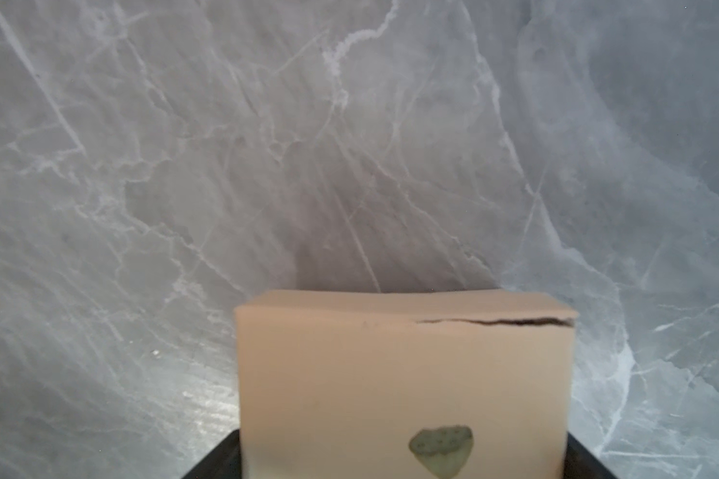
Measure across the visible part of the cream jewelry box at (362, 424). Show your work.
Physical size ~ 8.2 cm
Edges: (240, 424), (567, 424)
Apparent size = 567 - 240 = 327 px
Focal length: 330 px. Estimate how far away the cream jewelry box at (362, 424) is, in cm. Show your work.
Distance = focal length * physical size / apparent size = 330 * 8.2 / 327 = 8.3 cm
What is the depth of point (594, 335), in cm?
15.1
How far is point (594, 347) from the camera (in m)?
0.152
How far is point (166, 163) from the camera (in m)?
0.107
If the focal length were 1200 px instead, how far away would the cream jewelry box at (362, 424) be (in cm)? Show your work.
Distance = focal length * physical size / apparent size = 1200 * 8.2 / 327 = 30.1 cm
